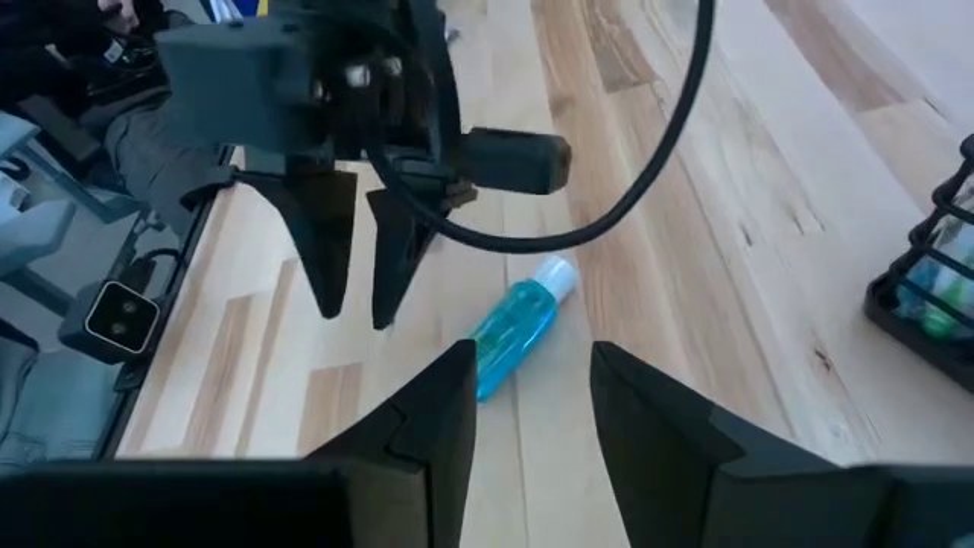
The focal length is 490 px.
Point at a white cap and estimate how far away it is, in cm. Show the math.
Location: (556, 274)
Endpoints: (542, 263), (571, 290)
Apparent span = sqrt((571 - 542)**2 + (290 - 263)**2) = 40 px
Physical span ~ 2.2 cm
Distance from the camera = focal length * physical span / apparent span = 490 * 2.2 / 40 = 26.9 cm
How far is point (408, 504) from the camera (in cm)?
5.1
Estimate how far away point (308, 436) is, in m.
0.284
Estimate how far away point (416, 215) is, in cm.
19.8
